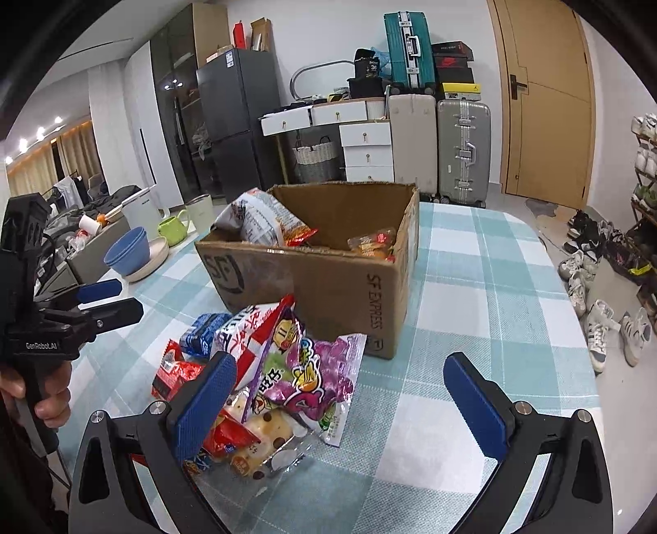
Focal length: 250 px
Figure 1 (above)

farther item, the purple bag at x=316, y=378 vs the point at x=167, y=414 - The purple bag at x=316, y=378
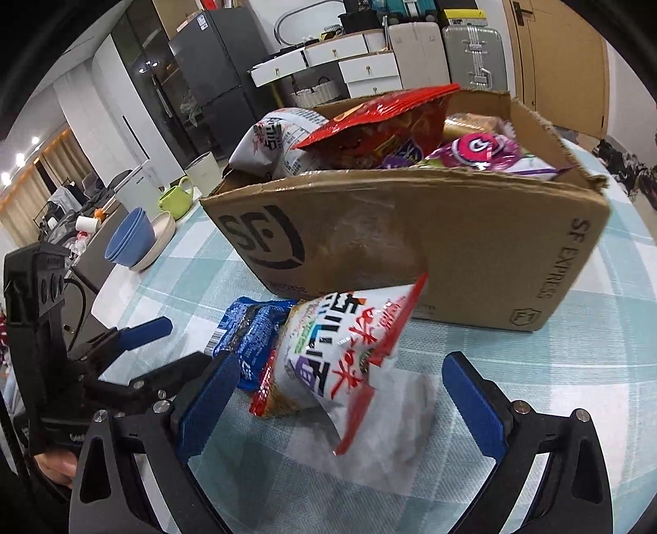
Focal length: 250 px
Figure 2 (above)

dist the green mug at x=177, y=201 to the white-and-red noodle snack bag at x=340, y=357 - 0.869 metres
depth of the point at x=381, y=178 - 0.093 metres
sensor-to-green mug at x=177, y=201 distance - 0.698 metres
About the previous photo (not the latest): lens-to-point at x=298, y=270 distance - 0.216 metres
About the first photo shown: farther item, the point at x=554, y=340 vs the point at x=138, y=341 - The point at x=138, y=341
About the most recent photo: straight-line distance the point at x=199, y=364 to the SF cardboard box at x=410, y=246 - 0.121 metres
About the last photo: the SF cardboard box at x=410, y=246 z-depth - 0.117 metres
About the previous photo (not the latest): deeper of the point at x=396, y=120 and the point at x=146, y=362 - The point at x=396, y=120
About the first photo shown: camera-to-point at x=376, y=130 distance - 1.753 metres
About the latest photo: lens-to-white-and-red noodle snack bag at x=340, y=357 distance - 0.116 metres
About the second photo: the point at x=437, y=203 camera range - 0.091 metres
